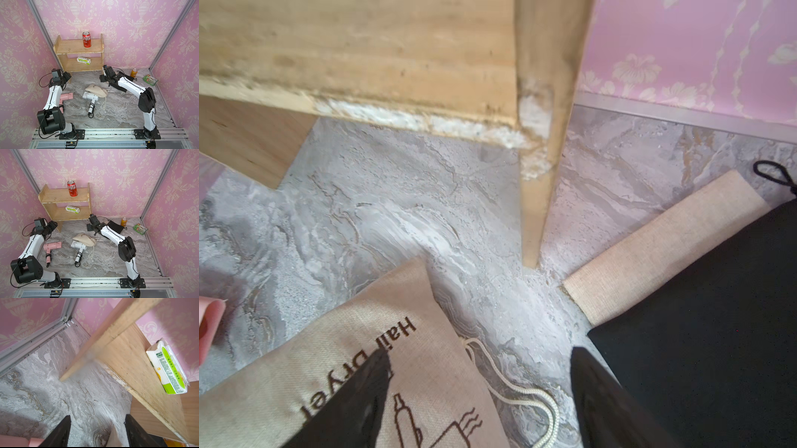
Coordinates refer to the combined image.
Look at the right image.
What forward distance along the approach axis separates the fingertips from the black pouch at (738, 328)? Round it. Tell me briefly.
9 centimeters from the fingertips.

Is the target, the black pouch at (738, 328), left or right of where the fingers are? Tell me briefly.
Going by the photo, right.

